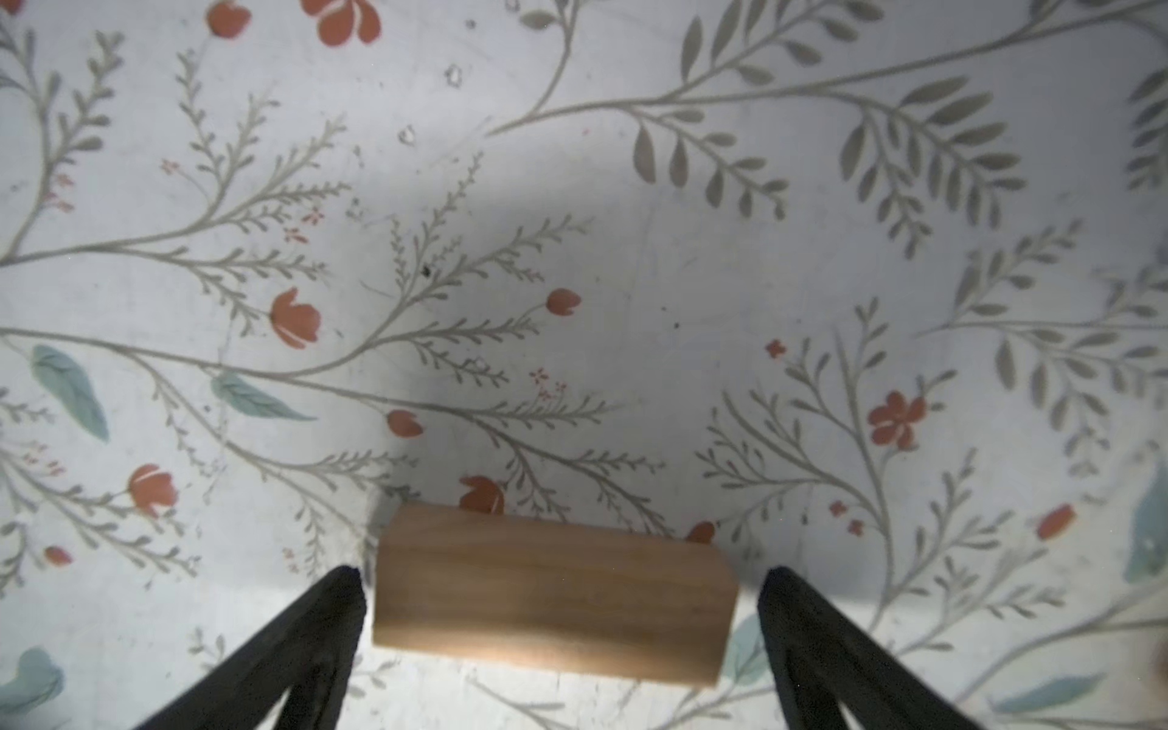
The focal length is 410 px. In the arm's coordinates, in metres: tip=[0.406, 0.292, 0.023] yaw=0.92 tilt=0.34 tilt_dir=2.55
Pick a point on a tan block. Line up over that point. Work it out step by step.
Tan block: at (556, 594)
Where the gripper would land: (559, 589)
Offset right in the picture ≈ 0.001 m
Offset up in the picture ≈ 0.006 m
Picture right, in the arm's axes = (cos(yaw), sin(yaw)) = (cos(0.92), sin(0.92)) = (0.606, 0.796)
Picture up, in the arm's axes = (-sin(yaw), cos(yaw)) = (-0.796, 0.606)
Move = offset right × picture right + offset up × picture up = 0.001 × (0.606, 0.796) + 0.006 × (-0.796, 0.606) = (-0.004, 0.004) m
New position = tip + move = (0.406, 0.292) + (-0.004, 0.004) = (0.402, 0.296) m
Length of the move = √((-0.004)² + 0.004²) = 0.006 m
Lined up to begin with (within 0.02 m)? 0.006 < 0.02, so yes
